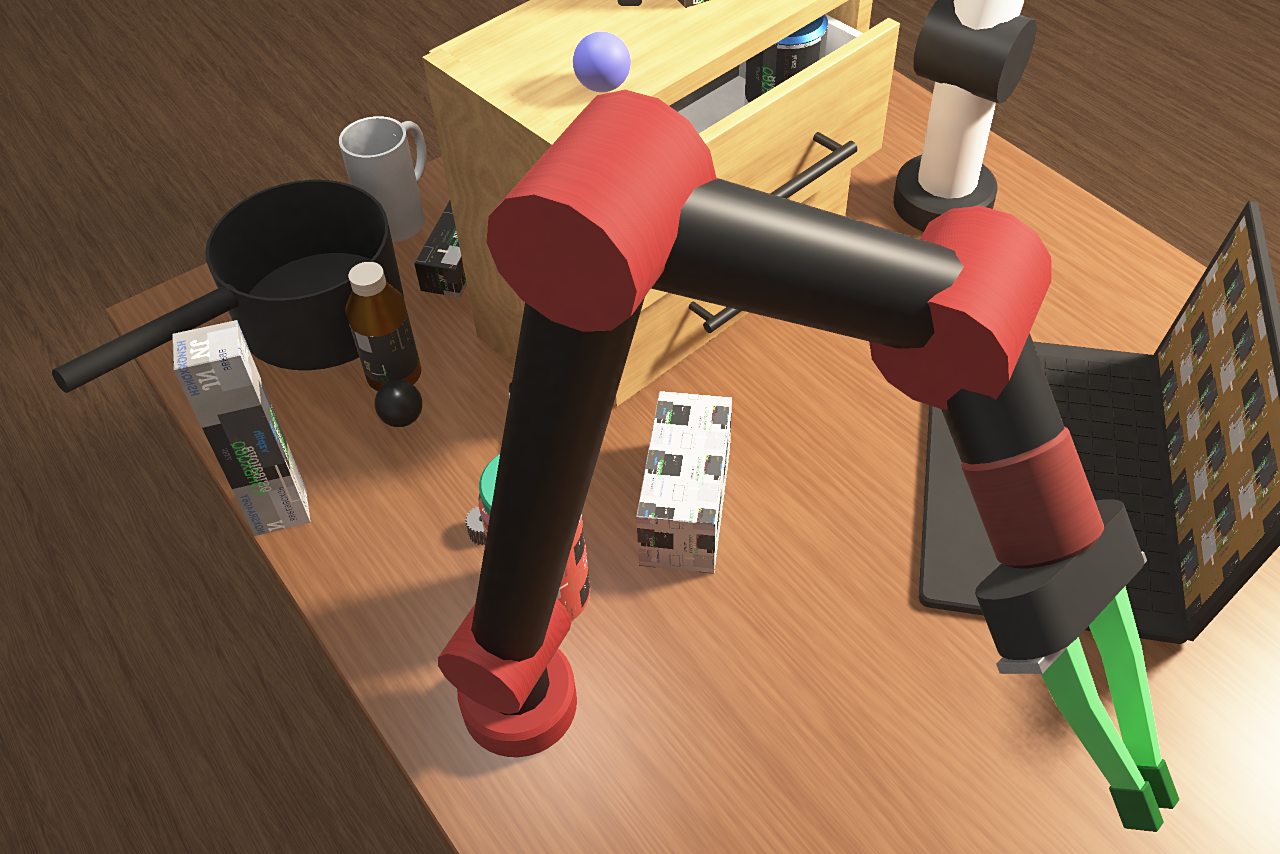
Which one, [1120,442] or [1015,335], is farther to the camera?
[1120,442]

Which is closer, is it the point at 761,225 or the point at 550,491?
the point at 761,225

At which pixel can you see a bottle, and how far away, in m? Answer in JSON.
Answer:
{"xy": [381, 328], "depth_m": 1.061}

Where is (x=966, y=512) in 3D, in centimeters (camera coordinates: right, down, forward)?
(27.2, 7.1, 100.2)

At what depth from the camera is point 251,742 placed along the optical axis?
75.90 inches

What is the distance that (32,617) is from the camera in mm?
2092

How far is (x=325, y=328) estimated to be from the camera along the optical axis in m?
1.109

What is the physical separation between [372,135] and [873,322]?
0.837 meters

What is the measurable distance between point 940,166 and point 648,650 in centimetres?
58.4

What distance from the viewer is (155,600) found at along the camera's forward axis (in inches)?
82.92

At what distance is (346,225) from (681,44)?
0.445 metres

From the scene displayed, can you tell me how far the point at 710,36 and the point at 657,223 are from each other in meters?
0.535

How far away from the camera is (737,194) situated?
1.604 feet

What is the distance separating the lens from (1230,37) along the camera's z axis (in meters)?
3.095

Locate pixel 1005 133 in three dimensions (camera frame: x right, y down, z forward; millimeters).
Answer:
(873, -701, 2871)

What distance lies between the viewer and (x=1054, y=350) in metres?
1.116

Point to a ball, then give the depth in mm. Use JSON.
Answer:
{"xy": [601, 61], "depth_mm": 861}

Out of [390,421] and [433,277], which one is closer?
[390,421]

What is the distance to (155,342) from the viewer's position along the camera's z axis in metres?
1.037
